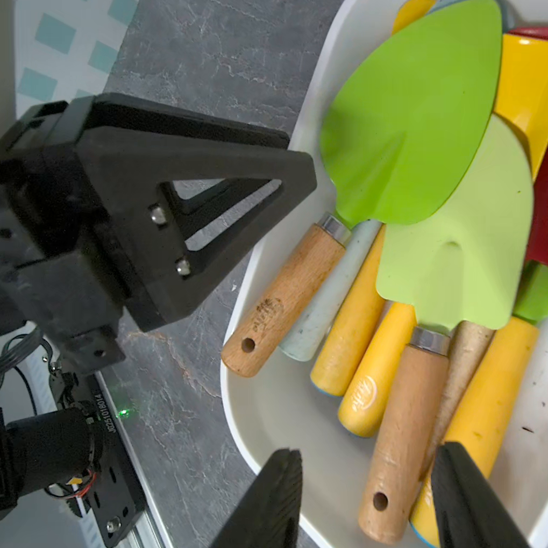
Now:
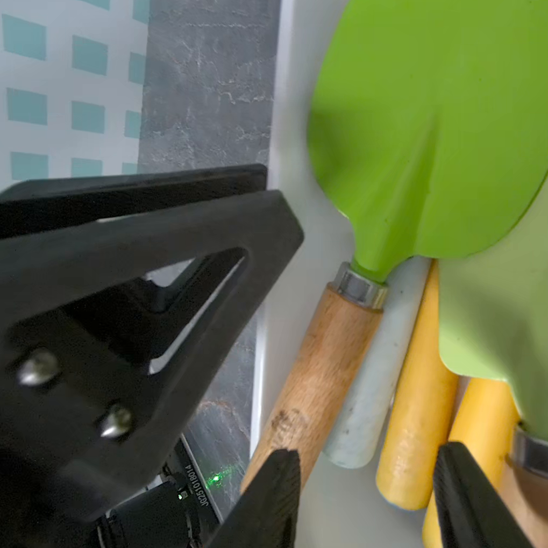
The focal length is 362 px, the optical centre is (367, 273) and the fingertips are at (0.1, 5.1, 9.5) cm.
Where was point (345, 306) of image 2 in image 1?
[326, 237]
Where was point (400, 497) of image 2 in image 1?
[328, 384]
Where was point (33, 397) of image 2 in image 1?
[154, 230]
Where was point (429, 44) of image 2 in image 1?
[406, 98]
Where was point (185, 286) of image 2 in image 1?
[210, 200]
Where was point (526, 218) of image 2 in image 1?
[441, 209]
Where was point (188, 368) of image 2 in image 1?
[226, 250]
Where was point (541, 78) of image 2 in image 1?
[461, 139]
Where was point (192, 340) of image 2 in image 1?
[233, 231]
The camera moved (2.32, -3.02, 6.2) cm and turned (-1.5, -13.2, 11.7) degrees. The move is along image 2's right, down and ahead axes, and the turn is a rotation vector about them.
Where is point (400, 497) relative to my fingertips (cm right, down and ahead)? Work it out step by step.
In image 1: (328, 384)
Lens distortion: small
Corrected for the turn = (328, 384) rotated by (1.5, 13.2, -11.7) degrees = (434, 372)
Shift in y = 372 - 497 = -125 px
Pixels from centre = 372 - 273 = 99 px
Depth = (focal length * move down - pixels from centre * move ahead) / shift = (362 * (-3.02) - 99 * 6.2) / (-125) = (-1093.24 - 613.8) / (-125) = -1707.04 / (-125) = 13.7 cm
Right of the camera: about 1.3 cm
Down from the camera: about 8.0 cm
From the fingertips = (right, down, depth) - fingertips = (1.3, 8.0, 13.7) - (0.1, 5.1, 9.5) = (1.2, 2.9, 4.2) cm
If I closed now, would that point be between the fingertips? no
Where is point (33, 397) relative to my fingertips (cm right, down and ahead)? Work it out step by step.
In image 1: (154, 230)
Lens distortion: small
Corrected for the turn = (154, 230) rotated by (1.5, 13.2, -11.7) degrees = (249, 257)
Shift in x = 249 - 33 = 216 px
Pixels from centre = 249 - 367 = -118 px
Depth = (focal length * move right - pixels from centre * move ahead) / shift = (362 * 2.32 - (-118) * 6.2) / 216 = (839.84 - (-731.6)) / 216 = 1571.44 / 216 = 7.3 cm
Right of the camera: about -6.7 cm
Down from the camera: about 2.3 cm
From the fingertips = (right, down, depth) - fingertips = (-6.7, 2.3, 7.3) - (0.1, 5.1, 9.5) = (-6.8, -2.8, -2.2) cm
If I closed now, would that point be between the fingertips? no
